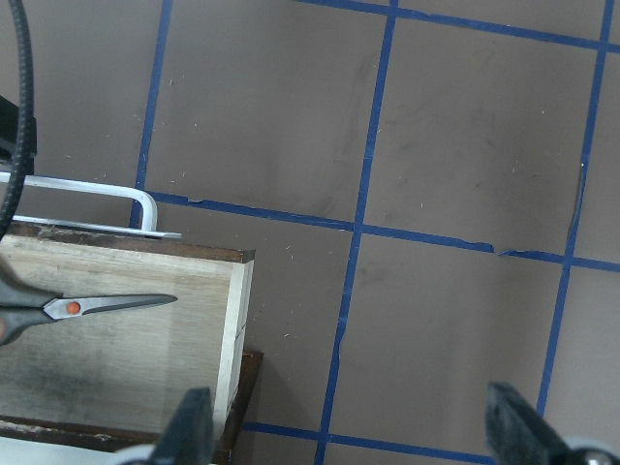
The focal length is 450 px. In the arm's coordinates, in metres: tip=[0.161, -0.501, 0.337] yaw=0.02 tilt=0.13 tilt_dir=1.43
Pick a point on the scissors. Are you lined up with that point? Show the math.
Scissors: at (26, 305)
Spot straight below the gripper: (319, 294)
Offset right in the picture ≈ -0.212 m
Offset up in the picture ≈ 0.015 m, ignoring height (the point only appears below the landing spot because of the viewpoint)
Picture right, in the arm's axes = (cos(yaw), sin(yaw)) = (cos(0.02), sin(0.02)) = (1.000, 0.020)
Picture up, in the arm's axes = (-sin(yaw), cos(yaw)) = (-0.020, 1.000)
Move = offset right × picture right + offset up × picture up = -0.212 × (1.000, 0.020) + 0.015 × (-0.020, 1.000) = (-0.212, 0.011) m
New position = tip + move = (0.161, -0.501) + (-0.212, 0.011) = (-0.051, -0.490) m
Length of the move = √((-0.212)² + 0.011²) = 0.212 m
Lined up (within 0.02 m)? 0.212 ≥ 0.02, so no
